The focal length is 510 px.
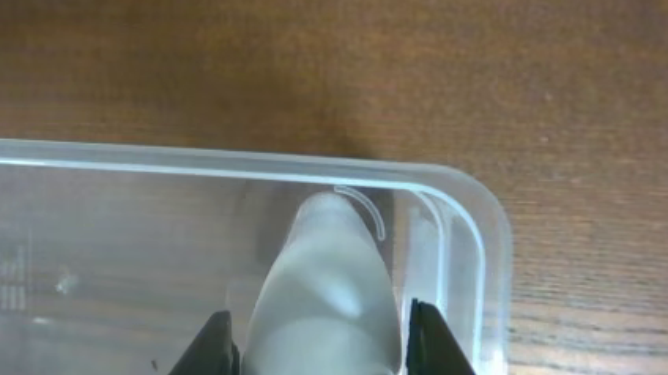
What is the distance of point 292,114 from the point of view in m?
0.223

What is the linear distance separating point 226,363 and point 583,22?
20.9 cm

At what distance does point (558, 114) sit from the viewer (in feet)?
0.737

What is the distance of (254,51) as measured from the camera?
219 mm

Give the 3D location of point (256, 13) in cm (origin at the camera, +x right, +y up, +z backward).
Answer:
(-3.4, 7.6, -21.7)

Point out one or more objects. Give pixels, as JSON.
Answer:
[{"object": "white bottle", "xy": [330, 263]}]

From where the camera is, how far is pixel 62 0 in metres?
0.215

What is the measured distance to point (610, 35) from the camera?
22.1 cm

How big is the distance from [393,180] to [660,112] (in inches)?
4.58

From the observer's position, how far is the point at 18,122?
0.220m

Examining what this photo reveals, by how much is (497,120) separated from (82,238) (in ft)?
0.630

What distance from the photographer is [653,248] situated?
0.232 meters

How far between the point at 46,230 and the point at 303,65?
140mm

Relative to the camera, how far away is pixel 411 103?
0.732ft

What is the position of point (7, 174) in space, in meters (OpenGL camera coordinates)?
(-0.151, 0.006, -0.223)
